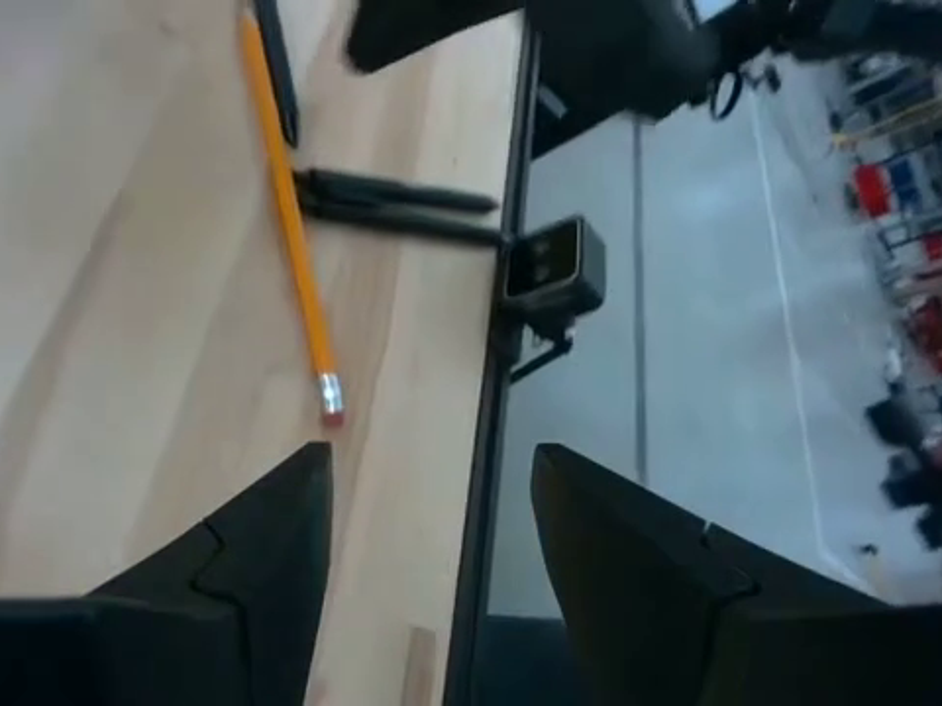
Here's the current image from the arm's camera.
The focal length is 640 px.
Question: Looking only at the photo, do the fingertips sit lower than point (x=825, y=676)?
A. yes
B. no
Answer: B. no

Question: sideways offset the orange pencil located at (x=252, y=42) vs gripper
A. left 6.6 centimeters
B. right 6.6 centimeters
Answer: A. left 6.6 centimeters

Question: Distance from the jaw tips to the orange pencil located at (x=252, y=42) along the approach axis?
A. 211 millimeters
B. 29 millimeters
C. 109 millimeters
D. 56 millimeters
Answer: A. 211 millimeters

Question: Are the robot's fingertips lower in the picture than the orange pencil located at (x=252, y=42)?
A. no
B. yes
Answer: B. yes

